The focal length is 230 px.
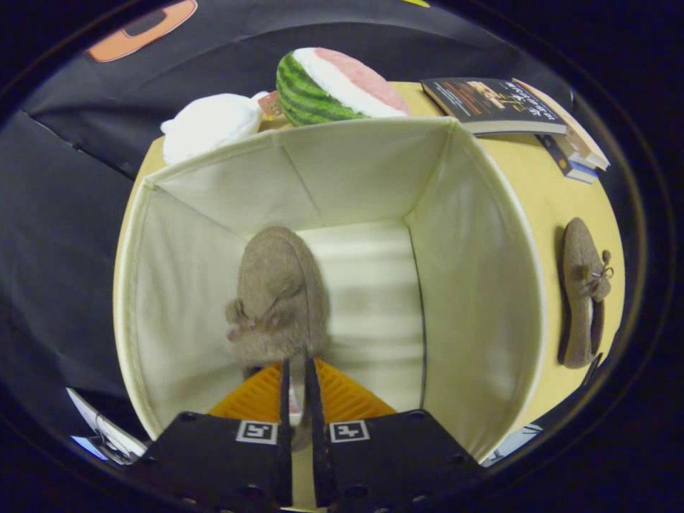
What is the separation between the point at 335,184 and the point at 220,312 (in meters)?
0.16

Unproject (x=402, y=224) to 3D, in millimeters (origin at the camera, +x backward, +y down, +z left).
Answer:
(-252, -42, -69)

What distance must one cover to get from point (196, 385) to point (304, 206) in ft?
0.63

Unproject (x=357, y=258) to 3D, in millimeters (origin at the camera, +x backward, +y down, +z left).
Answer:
(-251, 2, -17)

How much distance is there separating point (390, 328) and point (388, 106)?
0.872ft

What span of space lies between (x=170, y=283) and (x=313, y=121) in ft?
0.76

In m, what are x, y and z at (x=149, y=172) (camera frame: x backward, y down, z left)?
(-0.341, -0.224, 0.418)

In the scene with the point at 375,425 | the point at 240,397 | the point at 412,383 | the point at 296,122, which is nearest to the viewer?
the point at 375,425

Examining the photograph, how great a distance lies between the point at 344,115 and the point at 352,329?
253 millimetres

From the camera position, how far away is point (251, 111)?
248 mm

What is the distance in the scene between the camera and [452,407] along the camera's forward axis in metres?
0.12

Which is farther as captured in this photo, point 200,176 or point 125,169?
point 125,169

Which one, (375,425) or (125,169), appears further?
(125,169)

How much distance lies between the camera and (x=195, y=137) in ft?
0.71

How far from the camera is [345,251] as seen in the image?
0.25m

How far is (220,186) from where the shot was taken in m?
0.14

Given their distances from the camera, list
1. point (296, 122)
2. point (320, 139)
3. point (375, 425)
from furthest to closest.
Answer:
point (296, 122)
point (320, 139)
point (375, 425)

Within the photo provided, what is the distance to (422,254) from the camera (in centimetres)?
21.4

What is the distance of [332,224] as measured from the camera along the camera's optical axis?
253 millimetres

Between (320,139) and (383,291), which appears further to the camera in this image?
(383,291)

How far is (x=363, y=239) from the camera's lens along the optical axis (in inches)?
10.04

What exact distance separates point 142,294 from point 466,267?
20.0 centimetres

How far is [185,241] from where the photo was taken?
0.485 feet
